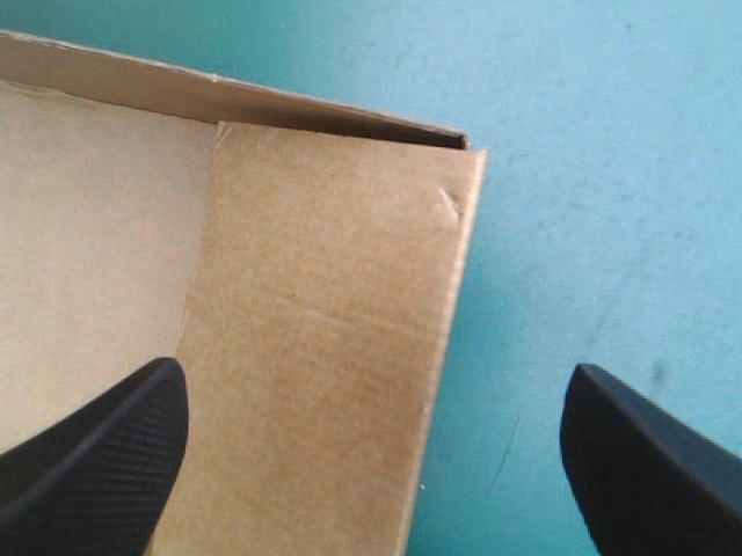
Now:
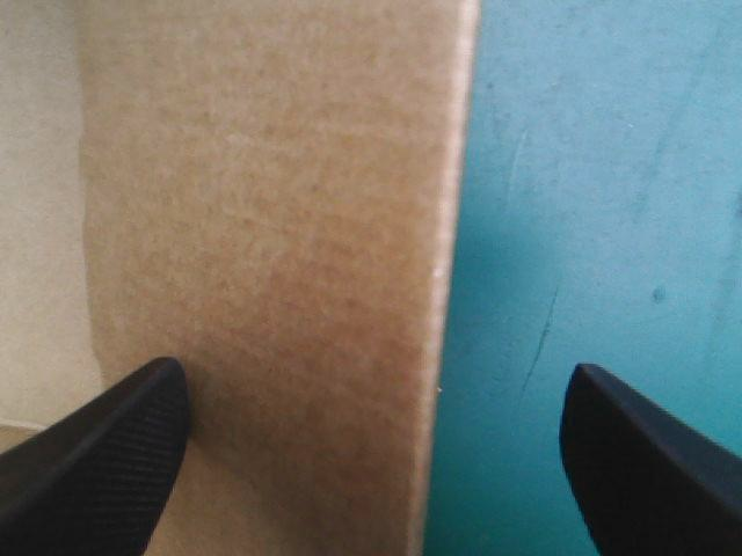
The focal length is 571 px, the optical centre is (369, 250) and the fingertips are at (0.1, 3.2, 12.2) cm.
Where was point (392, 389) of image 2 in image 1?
[393, 474]
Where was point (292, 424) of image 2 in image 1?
[324, 491]
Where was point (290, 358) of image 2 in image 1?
[328, 449]
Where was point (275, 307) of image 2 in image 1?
[322, 417]
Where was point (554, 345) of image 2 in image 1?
[514, 461]
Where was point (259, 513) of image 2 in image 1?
[290, 550]
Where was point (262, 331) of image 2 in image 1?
[311, 430]
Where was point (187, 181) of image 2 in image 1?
[272, 330]
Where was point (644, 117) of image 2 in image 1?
[588, 301]
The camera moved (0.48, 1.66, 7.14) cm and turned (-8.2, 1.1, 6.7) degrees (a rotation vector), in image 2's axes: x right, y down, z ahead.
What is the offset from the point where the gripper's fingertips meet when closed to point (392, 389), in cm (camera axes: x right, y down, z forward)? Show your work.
Same point in image 1: (393, 474)
Lens distortion: small
Without the rotation = (393, 474) rotated by (8.2, -1.1, -6.7) degrees = (401, 381)
Shift in x = 401 - 392 = 9 px, too small to triangulate
Depth ≈ 8.8 cm
Right of the camera = (x - centre x) · depth / focal length = (392 - 369) · 8.8 / 571 = 0.4 cm
Down from the camera = (y - centre y) · depth / focal length = (389 - 250) · 8.8 / 571 = 2.1 cm
From the fingertips = (right, down, depth) - fingertips = (0.4, 2.1, 8.8) - (0.1, 3.2, 12.2) = (0.3, -1.1, -3.4) cm
Is that point where the fingertips would close? no
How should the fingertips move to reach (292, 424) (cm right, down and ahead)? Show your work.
Same point in image 1: (324, 491)
Lens distortion: small
Without the rotation = (324, 491) rotated by (8.2, -1.1, -6.7) degrees = (338, 404)
Shift in x = 338 - 292 = 46 px
Pixels from centre = 338 - 369 = -31 px
Depth = (focal length · move right - pixels from centre · move ahead) / shift = (571 · 0.48 - (-31) · 7.14) / 46 = (274.08 - (-221.34)) / 46 = 495.42 / 46 = 10.8 cm
Right of the camera = (x - centre x) · depth / focal length = (292 - 369) · 10.8 / 571 = -1.5 cm
Down from the camera = (y - centre y) · depth / focal length = (424 - 250) · 10.8 / 571 = 3.3 cm
From the fingertips = (right, down, depth) - fingertips = (-1.5, 3.3, 10.8) - (0.1, 3.2, 12.2) = (-1.6, 0.1, -1.4) cm
Is that point where the fingertips would close? yes
